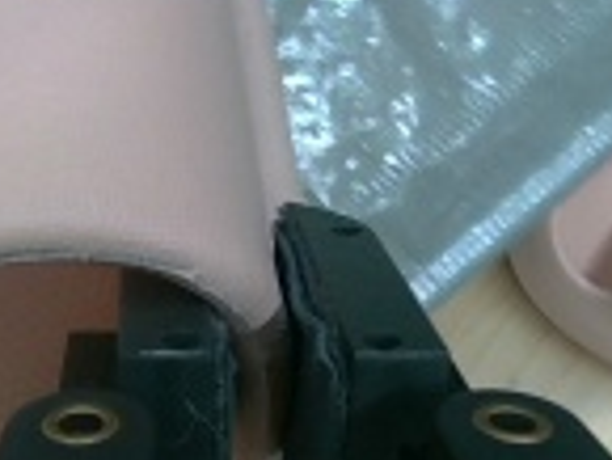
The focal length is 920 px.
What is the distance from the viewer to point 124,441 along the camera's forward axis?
0.075 meters

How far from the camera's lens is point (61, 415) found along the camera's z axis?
0.078 m

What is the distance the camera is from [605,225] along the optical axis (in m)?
0.366

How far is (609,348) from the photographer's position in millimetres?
368

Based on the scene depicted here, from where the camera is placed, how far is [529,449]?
0.252ft

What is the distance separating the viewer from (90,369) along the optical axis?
94mm

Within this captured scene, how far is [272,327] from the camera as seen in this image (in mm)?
105

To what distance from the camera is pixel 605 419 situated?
14.72 inches
